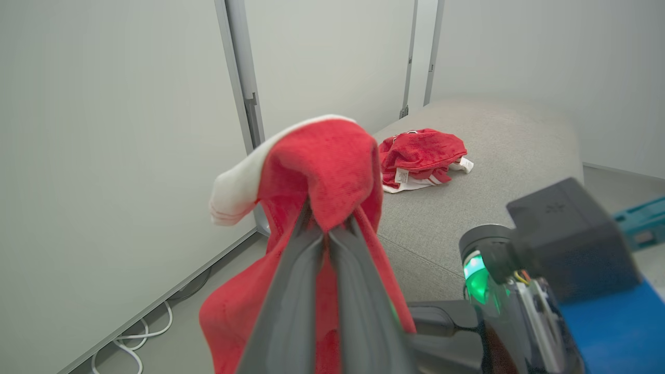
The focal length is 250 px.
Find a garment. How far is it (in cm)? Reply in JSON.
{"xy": [419, 152], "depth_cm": 46.3}
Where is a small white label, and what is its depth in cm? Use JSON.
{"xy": [402, 173], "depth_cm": 49.1}
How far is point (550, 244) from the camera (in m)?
0.078
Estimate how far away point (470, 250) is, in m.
0.169
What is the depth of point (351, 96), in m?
1.070
